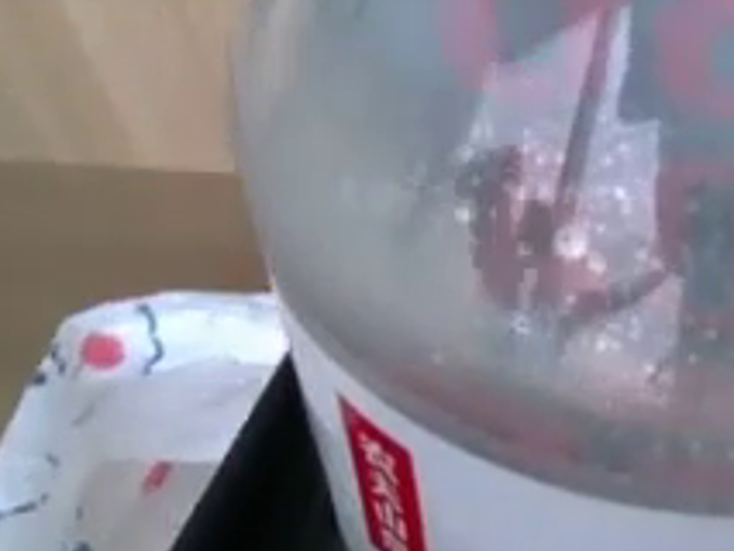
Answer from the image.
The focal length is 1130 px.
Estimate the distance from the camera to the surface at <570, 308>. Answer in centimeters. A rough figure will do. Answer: 6 centimetres from the camera.
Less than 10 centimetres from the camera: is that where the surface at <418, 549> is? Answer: Yes.
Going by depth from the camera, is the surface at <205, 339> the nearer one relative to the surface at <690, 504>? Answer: No.
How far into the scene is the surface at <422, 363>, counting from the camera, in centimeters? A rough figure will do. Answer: Its depth is about 7 centimetres.
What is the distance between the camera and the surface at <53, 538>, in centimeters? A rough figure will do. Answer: Looks like 37 centimetres.
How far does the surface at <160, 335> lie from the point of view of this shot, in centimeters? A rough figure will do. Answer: Roughly 40 centimetres from the viewpoint.
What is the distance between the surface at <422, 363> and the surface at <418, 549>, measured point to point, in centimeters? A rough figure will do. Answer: approx 2 centimetres
